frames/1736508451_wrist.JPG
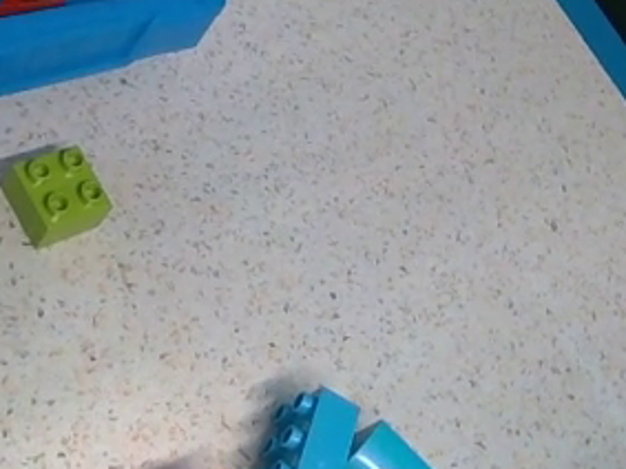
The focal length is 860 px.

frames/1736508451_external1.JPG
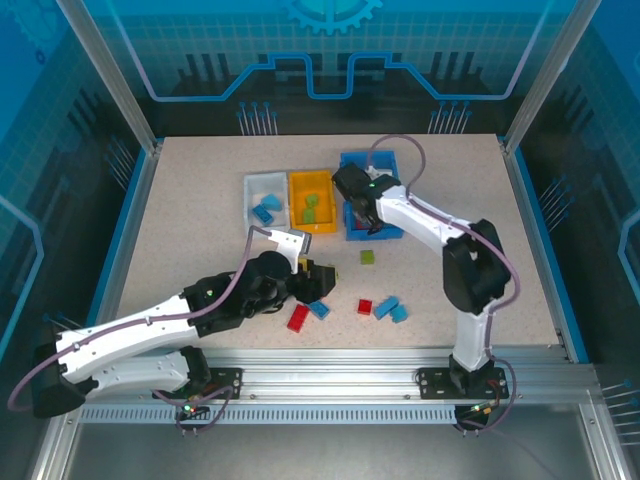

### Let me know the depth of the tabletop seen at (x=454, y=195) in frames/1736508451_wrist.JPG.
It's roughly 19.2 inches from the lens.

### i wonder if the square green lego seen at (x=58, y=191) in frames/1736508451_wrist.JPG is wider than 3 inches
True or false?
false

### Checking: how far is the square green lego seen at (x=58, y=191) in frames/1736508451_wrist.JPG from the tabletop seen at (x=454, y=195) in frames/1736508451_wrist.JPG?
About 9.5 inches, straight-line.

